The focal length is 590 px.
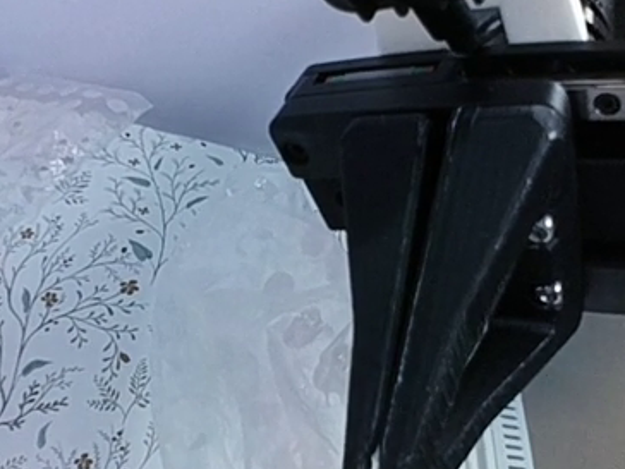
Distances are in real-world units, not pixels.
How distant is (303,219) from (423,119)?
0.548 m

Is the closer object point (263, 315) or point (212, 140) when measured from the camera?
point (263, 315)

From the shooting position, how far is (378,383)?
99mm

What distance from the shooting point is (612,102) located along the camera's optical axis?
0.112 meters

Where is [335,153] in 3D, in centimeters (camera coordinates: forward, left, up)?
(13.9, -0.5, 1.9)

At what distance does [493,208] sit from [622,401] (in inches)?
22.98

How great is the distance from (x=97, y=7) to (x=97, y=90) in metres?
0.108

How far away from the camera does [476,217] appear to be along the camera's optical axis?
3.97 inches

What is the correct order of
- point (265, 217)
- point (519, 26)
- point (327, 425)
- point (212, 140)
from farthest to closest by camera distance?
1. point (212, 140)
2. point (265, 217)
3. point (327, 425)
4. point (519, 26)

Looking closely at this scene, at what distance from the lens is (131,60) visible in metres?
0.728

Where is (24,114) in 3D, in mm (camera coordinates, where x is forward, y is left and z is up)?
(676, 367, 153)

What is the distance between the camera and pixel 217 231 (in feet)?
2.008

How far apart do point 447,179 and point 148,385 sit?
0.405 metres

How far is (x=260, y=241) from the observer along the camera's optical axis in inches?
24.29

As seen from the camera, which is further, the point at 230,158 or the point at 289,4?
the point at 230,158

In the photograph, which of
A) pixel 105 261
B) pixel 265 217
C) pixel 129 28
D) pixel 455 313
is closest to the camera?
pixel 455 313

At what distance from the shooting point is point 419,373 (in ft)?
0.317

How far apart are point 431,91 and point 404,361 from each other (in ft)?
0.191

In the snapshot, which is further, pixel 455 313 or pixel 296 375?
pixel 296 375

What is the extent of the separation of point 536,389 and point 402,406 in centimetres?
51.5

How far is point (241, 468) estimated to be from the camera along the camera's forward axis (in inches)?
16.60

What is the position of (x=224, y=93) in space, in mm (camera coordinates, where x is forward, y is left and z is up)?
(749, 117, 184)

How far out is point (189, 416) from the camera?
0.444 metres
